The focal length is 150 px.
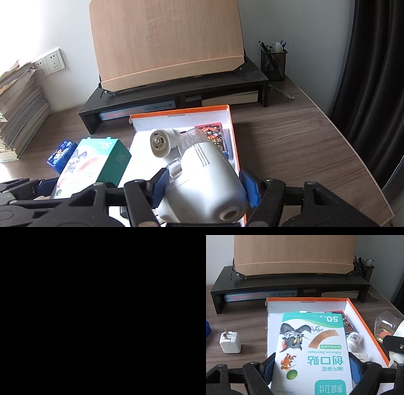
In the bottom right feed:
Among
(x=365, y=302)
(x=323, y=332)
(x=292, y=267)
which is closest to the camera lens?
(x=323, y=332)

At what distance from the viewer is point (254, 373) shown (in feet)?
0.28

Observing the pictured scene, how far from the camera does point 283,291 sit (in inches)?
18.29

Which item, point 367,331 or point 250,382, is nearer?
point 250,382

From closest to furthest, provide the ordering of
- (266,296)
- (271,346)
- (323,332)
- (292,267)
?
(323,332) → (271,346) → (292,267) → (266,296)

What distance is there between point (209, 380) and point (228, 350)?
0.23m

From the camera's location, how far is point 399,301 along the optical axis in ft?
2.62

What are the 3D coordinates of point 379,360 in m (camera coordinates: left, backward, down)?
(-0.152, -0.269, 0.094)

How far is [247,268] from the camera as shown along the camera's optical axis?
38.8cm

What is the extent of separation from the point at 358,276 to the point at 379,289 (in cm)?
38.2

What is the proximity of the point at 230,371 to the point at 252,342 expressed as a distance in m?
0.24

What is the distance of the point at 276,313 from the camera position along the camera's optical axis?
40.2 centimetres

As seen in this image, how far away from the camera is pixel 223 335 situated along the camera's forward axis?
0.27m

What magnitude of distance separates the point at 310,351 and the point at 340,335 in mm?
35

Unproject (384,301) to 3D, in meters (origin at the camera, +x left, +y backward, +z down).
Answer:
(-0.314, -0.536, -0.056)

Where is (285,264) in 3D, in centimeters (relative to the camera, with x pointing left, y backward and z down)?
(5.7, -41.5, -14.9)

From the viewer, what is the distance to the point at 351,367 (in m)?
0.12

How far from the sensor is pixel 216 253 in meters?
0.46

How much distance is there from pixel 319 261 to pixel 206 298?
40.8 cm

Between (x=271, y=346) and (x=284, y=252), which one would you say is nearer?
(x=271, y=346)

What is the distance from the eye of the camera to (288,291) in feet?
1.54

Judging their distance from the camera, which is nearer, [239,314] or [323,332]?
[323,332]

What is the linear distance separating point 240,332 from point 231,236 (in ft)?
1.20
